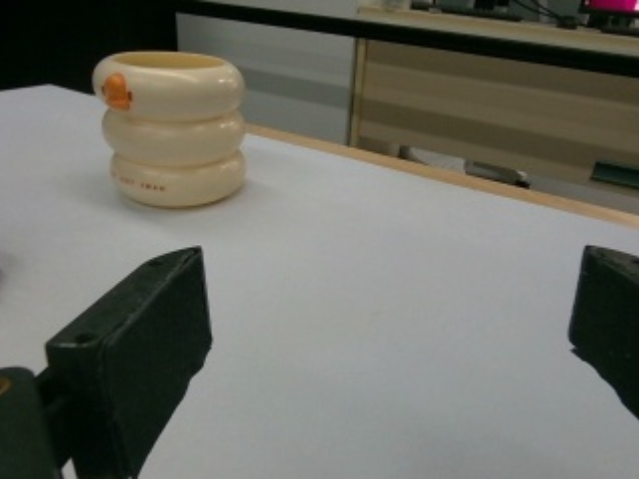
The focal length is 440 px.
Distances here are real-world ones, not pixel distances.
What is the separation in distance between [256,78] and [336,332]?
61.69 inches

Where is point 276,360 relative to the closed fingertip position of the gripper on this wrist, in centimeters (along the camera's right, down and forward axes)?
(-3.7, 5.0, 9.3)

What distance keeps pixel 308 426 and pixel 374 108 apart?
144.9cm

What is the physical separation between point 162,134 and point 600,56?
0.96 m

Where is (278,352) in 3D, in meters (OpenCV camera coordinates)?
(-0.019, 0.054, 0.209)

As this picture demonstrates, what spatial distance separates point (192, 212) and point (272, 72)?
1391mm

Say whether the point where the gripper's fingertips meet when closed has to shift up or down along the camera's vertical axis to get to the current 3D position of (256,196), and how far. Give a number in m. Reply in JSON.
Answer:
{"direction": "up", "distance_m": 0.042}

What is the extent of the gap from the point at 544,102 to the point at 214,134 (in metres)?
1.22

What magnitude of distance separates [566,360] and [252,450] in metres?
0.16

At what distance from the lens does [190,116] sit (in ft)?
0.99

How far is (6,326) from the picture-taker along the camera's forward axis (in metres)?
0.22

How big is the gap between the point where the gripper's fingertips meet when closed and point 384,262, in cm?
17.3

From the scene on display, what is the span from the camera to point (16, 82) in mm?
1393

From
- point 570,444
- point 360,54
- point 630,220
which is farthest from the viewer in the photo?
point 360,54

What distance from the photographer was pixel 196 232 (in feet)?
1.00

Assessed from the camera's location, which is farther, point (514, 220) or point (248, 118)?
point (248, 118)

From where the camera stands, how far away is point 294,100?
62.73 inches

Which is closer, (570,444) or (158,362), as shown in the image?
(158,362)

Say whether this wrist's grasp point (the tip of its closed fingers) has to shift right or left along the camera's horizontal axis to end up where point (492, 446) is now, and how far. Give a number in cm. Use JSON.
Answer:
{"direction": "right", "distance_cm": 5.1}

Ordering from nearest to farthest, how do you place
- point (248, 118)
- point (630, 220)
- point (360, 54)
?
point (630, 220) → point (360, 54) → point (248, 118)

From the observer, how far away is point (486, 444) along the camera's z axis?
168mm

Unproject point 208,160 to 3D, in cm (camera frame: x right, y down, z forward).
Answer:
(-8.0, -5.7, 32.3)

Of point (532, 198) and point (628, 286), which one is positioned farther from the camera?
point (532, 198)

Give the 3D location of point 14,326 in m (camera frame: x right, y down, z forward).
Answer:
(-0.145, 0.041, 0.217)

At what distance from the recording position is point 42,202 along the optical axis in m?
0.33

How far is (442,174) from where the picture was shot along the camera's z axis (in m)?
0.49

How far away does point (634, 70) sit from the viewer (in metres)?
0.85
